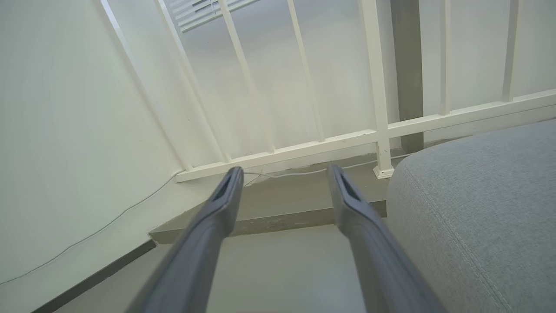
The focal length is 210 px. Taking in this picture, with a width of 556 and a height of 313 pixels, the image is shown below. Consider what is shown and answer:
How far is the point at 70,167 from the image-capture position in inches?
27.99

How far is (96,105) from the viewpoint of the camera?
726 millimetres

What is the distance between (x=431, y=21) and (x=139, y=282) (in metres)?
1.409

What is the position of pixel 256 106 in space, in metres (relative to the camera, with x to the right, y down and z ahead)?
(-0.075, -0.174, 0.745)

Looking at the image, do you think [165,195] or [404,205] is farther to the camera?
[165,195]

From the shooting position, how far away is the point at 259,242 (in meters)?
0.767

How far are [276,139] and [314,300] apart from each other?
0.698m

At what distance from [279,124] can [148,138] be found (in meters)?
0.565

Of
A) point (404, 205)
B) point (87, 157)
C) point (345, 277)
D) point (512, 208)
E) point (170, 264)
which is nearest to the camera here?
point (170, 264)

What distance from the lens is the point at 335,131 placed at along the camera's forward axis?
99.7cm

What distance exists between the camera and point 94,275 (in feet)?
2.661

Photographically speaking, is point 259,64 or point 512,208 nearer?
point 512,208

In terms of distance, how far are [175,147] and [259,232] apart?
490mm

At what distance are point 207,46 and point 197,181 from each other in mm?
594

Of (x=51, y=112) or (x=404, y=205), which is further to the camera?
(x=51, y=112)

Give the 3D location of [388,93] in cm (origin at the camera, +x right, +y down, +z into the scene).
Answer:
(47.7, -27.0, 89.9)

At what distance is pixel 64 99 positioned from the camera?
2.205ft

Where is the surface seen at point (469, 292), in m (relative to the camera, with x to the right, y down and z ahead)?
(0.200, 0.142, 0.210)

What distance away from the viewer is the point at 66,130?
2.255ft

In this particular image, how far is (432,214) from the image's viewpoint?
0.970ft

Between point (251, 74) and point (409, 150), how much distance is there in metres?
0.756

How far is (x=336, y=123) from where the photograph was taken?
3.210 ft

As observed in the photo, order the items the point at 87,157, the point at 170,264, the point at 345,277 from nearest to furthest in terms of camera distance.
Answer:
1. the point at 170,264
2. the point at 345,277
3. the point at 87,157
